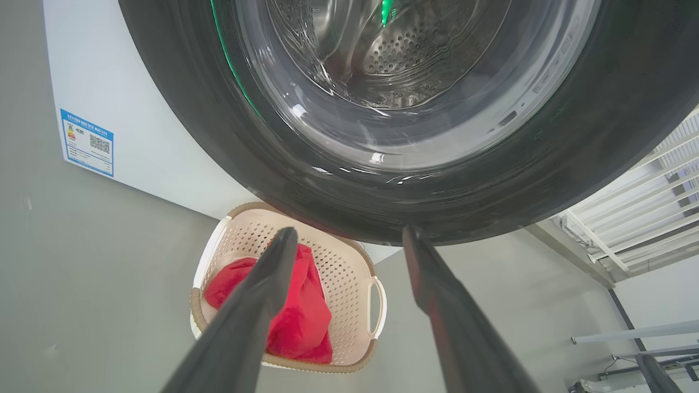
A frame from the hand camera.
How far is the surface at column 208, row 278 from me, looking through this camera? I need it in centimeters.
39.9cm

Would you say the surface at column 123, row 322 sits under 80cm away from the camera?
Yes

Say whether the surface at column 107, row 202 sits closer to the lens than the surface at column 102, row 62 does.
No

